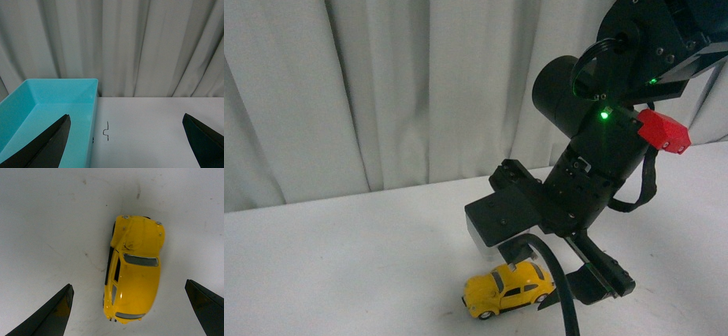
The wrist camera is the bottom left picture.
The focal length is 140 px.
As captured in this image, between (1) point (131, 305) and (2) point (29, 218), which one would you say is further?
(2) point (29, 218)

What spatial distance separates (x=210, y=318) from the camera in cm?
7.8

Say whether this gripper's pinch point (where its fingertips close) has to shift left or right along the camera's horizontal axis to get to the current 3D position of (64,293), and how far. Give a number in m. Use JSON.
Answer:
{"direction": "left", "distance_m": 0.037}

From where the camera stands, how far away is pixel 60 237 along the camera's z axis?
0.132 meters

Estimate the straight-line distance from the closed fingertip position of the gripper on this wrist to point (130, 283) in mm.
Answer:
6

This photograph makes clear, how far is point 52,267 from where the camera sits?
13.4 centimetres

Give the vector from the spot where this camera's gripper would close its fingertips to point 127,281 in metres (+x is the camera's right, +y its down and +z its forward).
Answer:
(0.003, -0.002, 0.001)

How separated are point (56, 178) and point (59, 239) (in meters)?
0.055

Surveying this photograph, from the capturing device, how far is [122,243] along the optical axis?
0.361 ft

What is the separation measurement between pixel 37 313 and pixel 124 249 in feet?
0.232

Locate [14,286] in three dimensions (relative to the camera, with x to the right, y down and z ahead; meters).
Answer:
(-0.093, 0.031, 0.131)

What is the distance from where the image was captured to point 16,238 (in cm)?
12.6

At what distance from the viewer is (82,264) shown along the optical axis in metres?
0.138

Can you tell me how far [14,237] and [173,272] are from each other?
16.3 cm

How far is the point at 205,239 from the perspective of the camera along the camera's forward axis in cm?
15.4

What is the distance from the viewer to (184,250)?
15.3 cm

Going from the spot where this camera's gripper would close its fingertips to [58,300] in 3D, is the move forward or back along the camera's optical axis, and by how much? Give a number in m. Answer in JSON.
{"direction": "back", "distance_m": 0.022}

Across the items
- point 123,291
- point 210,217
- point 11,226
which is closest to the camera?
point 123,291

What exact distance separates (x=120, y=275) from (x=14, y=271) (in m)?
0.101

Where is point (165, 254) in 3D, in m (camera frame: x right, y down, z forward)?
(0.057, 0.001, 0.150)

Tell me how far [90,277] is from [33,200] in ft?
0.293

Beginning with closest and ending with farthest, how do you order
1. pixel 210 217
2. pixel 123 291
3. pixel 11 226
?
pixel 123 291, pixel 11 226, pixel 210 217

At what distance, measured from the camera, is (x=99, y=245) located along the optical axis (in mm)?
137

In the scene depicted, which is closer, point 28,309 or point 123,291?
point 123,291

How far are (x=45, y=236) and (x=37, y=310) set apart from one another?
0.077 metres

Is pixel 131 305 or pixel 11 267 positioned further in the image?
pixel 11 267

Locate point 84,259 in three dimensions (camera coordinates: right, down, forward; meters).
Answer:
(-0.027, 0.006, 0.138)
